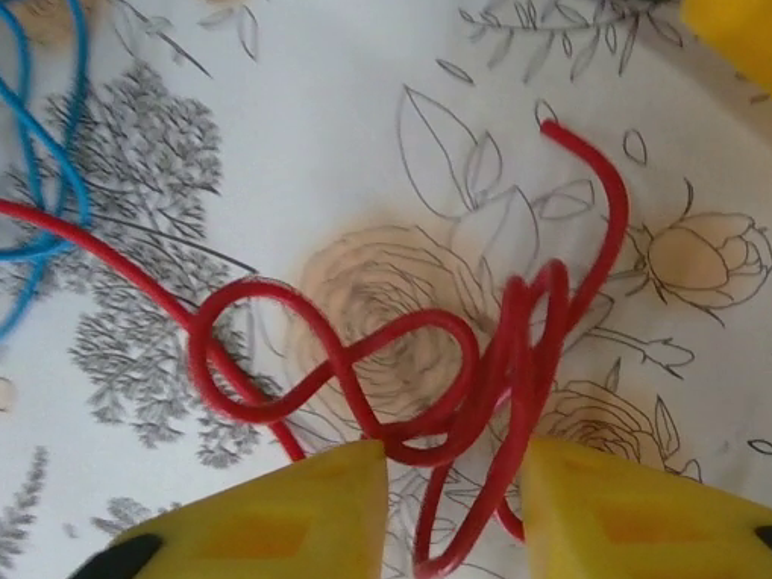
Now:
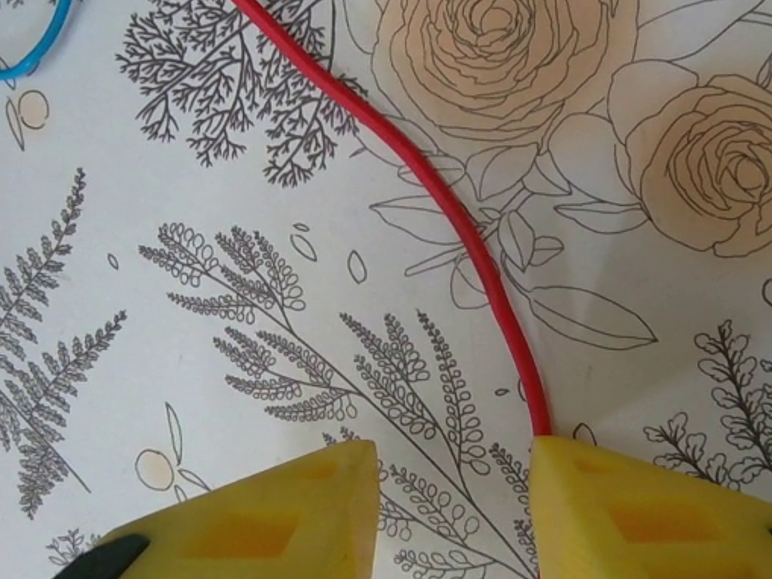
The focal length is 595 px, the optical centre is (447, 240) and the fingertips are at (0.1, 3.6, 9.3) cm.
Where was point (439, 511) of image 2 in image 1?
out of view
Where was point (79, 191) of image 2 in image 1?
[39, 467]
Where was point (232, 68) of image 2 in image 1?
[167, 364]
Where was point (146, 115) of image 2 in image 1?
[95, 401]
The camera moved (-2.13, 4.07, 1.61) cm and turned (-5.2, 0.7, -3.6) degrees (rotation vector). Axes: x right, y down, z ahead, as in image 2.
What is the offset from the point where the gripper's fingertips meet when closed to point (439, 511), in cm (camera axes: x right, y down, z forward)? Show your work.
Same point in image 1: out of view, so can't triangulate
Depth by eye ≈ 10.1 cm
Right of the camera = (x - centre x) × depth / focal length = (439 - 447) × 10.1 / 595 = -0.1 cm
Down from the camera = (y - centre y) × depth / focal length = (511 - 240) × 10.1 / 595 = 4.6 cm
From the fingertips = (right, down, depth) - fingertips = (-0.1, 4.6, 10.1) - (0.1, 3.6, 9.3) = (-0.2, 1.0, 0.8) cm
If I closed now, would that point be between the fingertips? maybe
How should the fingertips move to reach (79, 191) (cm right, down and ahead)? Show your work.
Same point in image 1: (39, 467)
Lens distortion: small
Without the rotation = (39, 467) rotated by (5.2, -0.7, 3.6) degrees = (28, 383)
Parallax in y = 383 - 191 = 192 px
Pixels from centre = 383 - 240 = 143 px
Depth = (focal length × move down - pixels from centre × move ahead) / parallax = (595 × 4.07 - 143 × 1.61) / 192 = (2421.65 - 230.23) / 192 = 2191.42 / 192 = 11.4 cm
Right of the camera = (x - centre x) × depth / focal length = (79 - 447) × 11.4 / 595 = -7.1 cm
Down from the camera = (y - centre y) × depth / focal length = (191 - 240) × 11.4 / 595 = -0.9 cm
From the fingertips = (right, down, depth) - fingertips = (-7.1, -0.9, 11.4) - (0.1, 3.6, 9.3) = (-7.2, -4.5, 2.1) cm
If I closed now, would that point be between the fingertips? no
